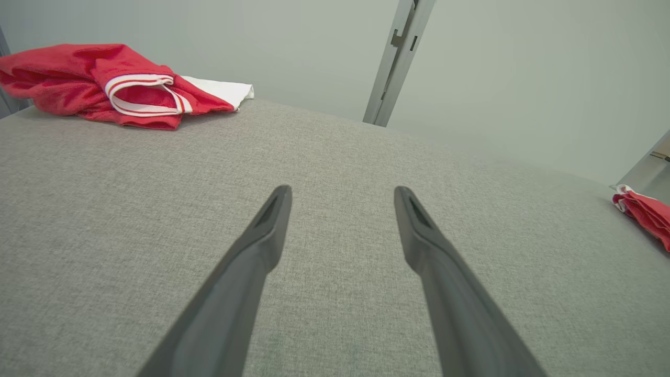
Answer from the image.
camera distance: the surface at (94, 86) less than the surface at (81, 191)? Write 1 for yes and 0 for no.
0
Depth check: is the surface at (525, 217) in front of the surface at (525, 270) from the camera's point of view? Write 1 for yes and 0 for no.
0
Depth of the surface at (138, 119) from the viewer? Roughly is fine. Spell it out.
twenty-seven centimetres
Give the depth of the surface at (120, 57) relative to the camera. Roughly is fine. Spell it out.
twenty-seven centimetres
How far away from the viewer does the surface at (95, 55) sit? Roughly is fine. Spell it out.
twenty-seven centimetres
